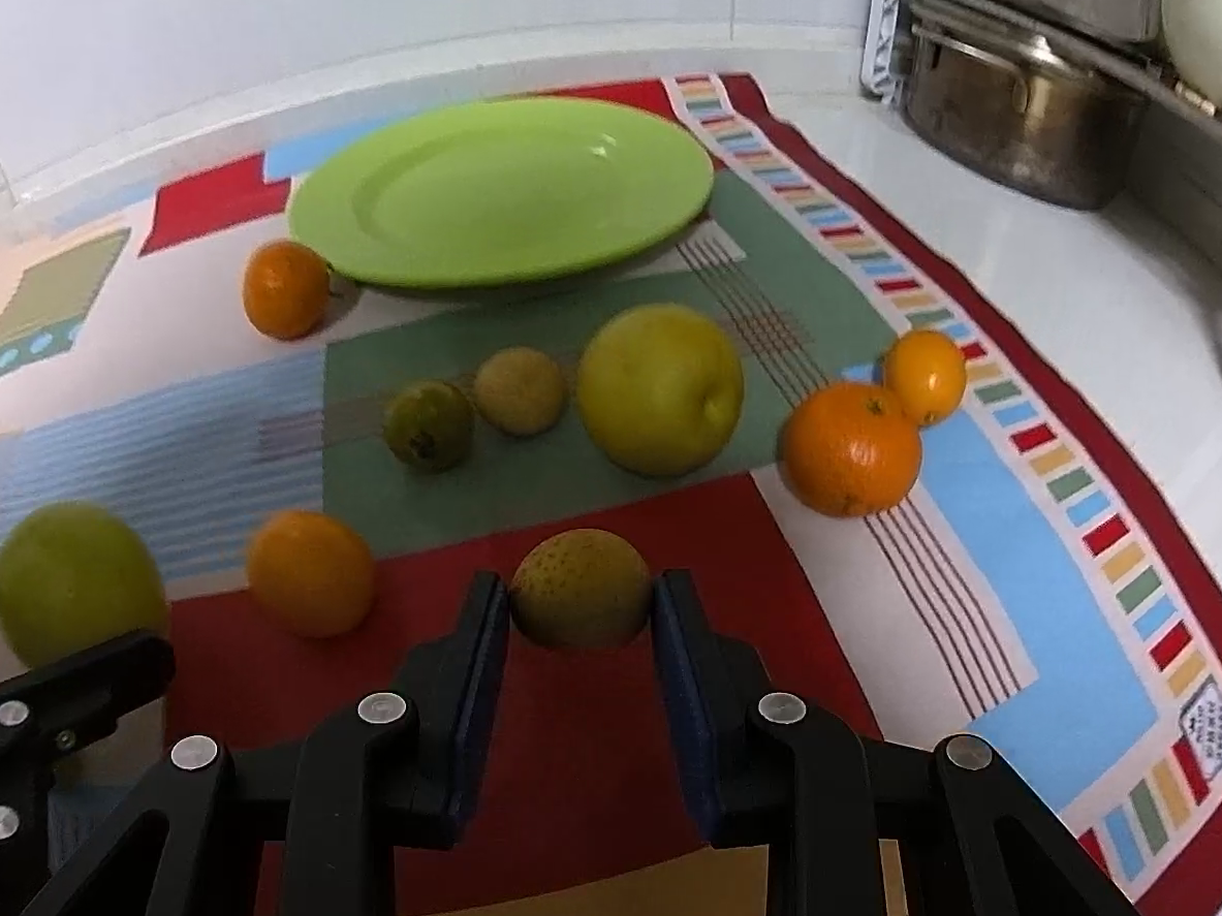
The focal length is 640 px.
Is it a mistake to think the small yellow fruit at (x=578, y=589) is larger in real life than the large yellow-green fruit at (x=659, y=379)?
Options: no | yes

yes

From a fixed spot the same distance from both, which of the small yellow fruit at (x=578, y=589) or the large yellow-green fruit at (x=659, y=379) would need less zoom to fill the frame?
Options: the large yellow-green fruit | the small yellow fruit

the large yellow-green fruit

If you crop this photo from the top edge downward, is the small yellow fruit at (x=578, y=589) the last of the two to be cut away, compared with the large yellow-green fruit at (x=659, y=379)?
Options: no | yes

yes

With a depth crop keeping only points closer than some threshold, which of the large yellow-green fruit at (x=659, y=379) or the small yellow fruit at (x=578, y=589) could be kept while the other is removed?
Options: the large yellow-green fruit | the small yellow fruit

the small yellow fruit

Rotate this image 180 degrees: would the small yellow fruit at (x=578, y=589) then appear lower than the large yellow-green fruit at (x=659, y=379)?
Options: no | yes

no

